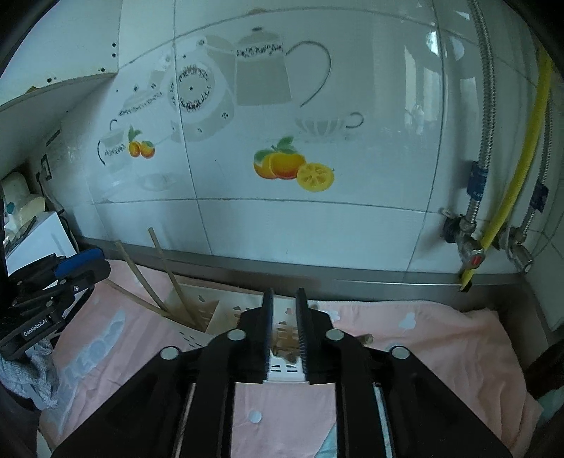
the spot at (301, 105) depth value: 207 millimetres
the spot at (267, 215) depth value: 302 millimetres
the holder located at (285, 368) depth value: 248 millimetres
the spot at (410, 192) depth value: 236 millimetres
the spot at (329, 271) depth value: 327 millimetres
